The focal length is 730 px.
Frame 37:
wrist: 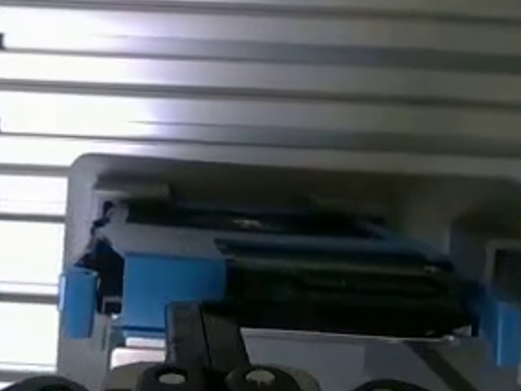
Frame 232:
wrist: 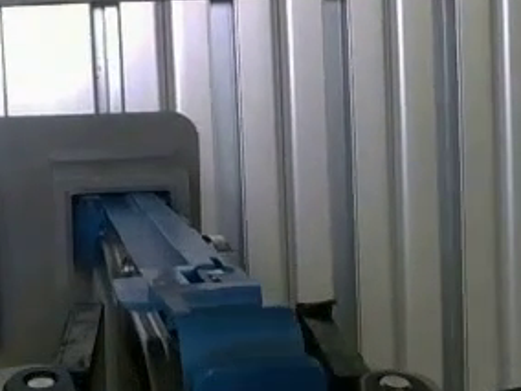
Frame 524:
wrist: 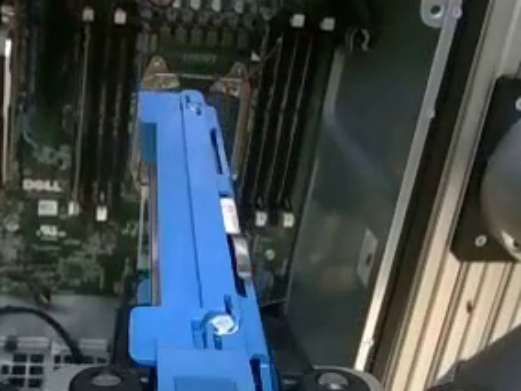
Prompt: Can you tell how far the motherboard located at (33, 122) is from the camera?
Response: 47.6 centimeters

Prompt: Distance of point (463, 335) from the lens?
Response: 69.1 centimeters

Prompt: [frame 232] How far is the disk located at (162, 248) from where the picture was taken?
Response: 17.5 centimeters

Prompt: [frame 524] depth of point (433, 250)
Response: 63.4 centimeters

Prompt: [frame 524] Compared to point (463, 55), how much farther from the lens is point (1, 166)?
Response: 5.4 centimeters

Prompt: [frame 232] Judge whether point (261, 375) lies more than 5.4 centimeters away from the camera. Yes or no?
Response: yes

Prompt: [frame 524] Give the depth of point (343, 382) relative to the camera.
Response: 13.0 centimeters

